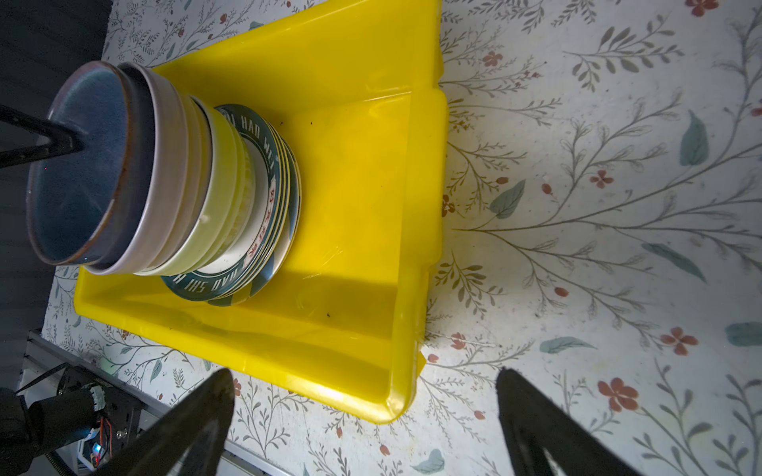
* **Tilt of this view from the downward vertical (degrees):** 23 deg
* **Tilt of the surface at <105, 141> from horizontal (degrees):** 16 deg
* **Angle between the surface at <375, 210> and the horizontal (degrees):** 1 deg
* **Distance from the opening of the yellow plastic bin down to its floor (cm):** 9.3cm
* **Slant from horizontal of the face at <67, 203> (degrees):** 33 deg
